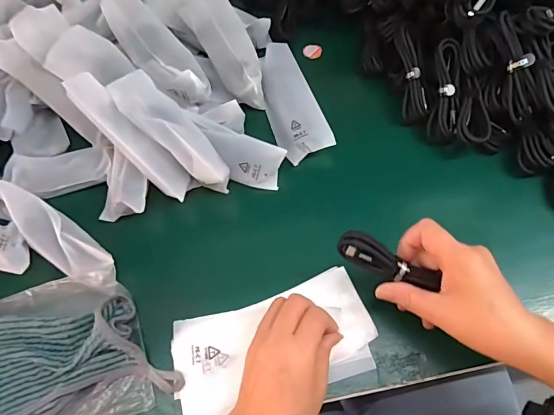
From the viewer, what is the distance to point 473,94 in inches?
16.72

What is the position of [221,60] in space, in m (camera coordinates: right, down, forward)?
(-0.062, -0.169, 0.464)

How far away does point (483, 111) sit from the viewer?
16.56 inches

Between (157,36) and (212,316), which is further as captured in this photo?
(157,36)

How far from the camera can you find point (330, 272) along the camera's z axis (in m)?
0.387

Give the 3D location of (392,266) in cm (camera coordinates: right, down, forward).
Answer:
(9.7, 5.0, 32.3)

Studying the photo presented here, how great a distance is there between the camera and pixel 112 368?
356 mm

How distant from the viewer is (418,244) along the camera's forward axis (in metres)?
0.323

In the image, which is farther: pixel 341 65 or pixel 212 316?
pixel 341 65

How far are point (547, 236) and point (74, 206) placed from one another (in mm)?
503

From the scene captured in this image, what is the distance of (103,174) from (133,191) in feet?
0.164

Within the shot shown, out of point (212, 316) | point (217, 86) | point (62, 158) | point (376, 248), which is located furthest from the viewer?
point (217, 86)

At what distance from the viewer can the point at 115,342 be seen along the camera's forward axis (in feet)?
1.132

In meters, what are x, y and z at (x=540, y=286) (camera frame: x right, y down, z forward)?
(0.267, 0.080, 0.382)

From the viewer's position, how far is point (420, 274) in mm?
326

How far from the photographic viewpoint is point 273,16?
1.669 feet

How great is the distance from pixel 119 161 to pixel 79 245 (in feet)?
0.318

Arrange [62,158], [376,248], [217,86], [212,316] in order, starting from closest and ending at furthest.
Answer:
1. [376,248]
2. [212,316]
3. [62,158]
4. [217,86]

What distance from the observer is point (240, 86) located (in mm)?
451

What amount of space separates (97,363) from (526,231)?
443 mm

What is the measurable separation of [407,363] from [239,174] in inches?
9.93

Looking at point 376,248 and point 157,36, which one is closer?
point 376,248

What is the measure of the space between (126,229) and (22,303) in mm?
116
